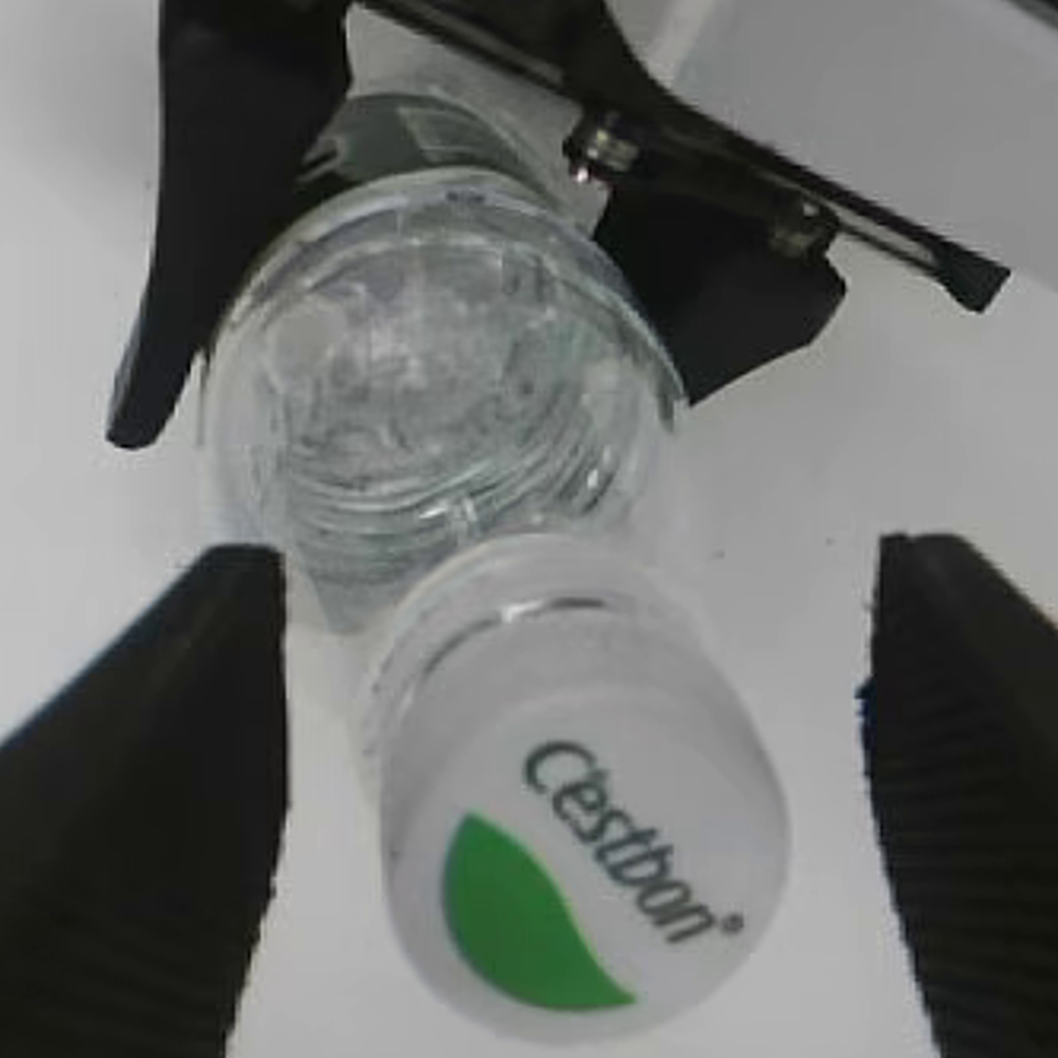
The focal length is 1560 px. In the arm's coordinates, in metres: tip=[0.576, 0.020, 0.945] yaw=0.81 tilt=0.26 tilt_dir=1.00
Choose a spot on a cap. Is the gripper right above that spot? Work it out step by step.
Cap: at (570, 821)
Where the gripper would land: (573, 629)
Gap right in the image ≈ -0.002 m
Gap up in the image ≈ -0.014 m
Image right, in the arm's axes = (cos(yaw), sin(yaw)) = (cos(0.81), sin(0.81)) = (0.689, 0.724)
Image up, in the arm's axes = (-sin(yaw), cos(yaw)) = (-0.724, 0.689)
Move = gap right × image right + gap up × image up = -0.002 × (0.689, 0.724) + (-0.014) × (-0.724, 0.689) = (0.009, -0.011) m
Goal = tip + move = (0.576, 0.020) + (0.009, -0.011) = (0.585, 0.009) m
Distance to move = √(0.009² + (-0.011)²) = 0.014 m
Lined up (within 0.02 m)? 0.014 < 0.02, so yes
